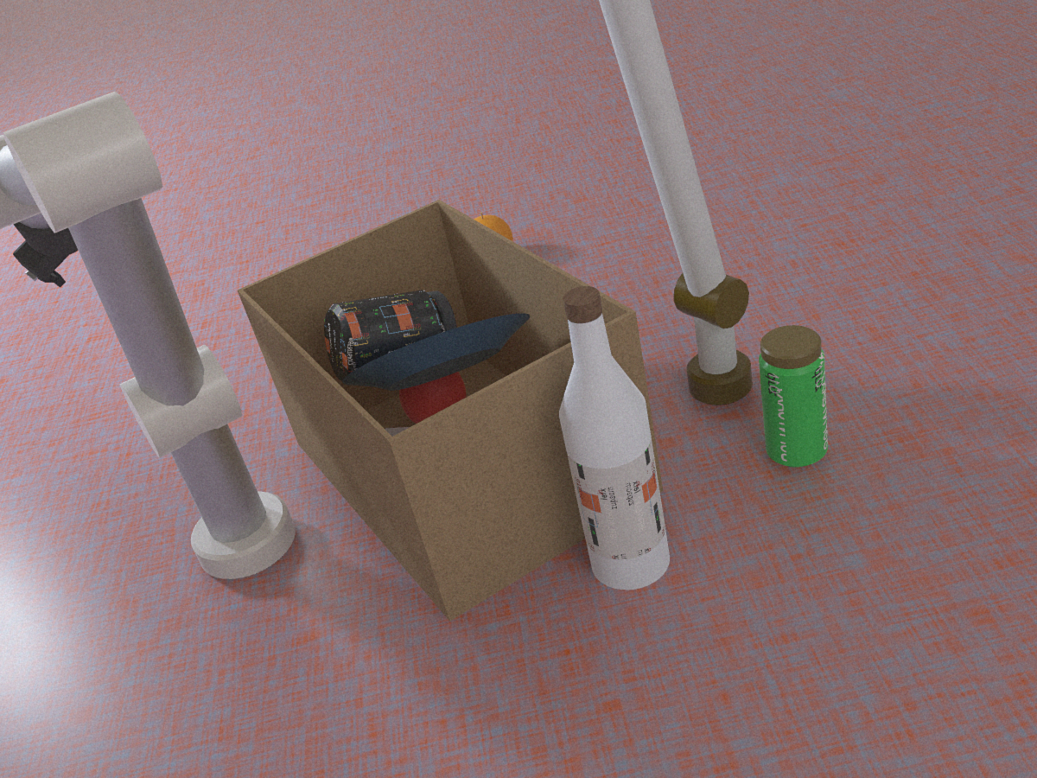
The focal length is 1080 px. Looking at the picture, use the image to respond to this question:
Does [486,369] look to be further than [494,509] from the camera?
Yes

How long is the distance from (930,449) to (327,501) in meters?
0.643

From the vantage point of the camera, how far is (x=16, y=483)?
1.356 meters

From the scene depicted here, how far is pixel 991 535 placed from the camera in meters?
0.978

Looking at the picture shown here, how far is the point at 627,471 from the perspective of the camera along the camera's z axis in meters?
0.930

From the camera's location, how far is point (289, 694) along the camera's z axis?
98.6 cm

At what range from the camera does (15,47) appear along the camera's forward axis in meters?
3.331

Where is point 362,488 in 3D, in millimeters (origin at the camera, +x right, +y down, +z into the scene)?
(-158, 101, 1089)

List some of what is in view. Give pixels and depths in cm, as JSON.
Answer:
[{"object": "bottle", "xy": [611, 455], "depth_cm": 91.7}]

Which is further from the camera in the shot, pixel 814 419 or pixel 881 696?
pixel 814 419

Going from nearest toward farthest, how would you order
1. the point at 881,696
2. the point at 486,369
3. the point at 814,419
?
the point at 881,696, the point at 814,419, the point at 486,369

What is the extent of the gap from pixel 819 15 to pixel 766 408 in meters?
1.388

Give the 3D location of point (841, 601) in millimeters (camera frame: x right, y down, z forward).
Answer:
(285, 187, 950)

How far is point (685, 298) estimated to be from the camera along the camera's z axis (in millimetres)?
1157

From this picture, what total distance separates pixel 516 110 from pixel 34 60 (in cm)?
182.3

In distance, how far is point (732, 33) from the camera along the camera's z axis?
2.184 m

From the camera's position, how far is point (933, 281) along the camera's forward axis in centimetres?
132.6

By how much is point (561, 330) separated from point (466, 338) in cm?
13.1
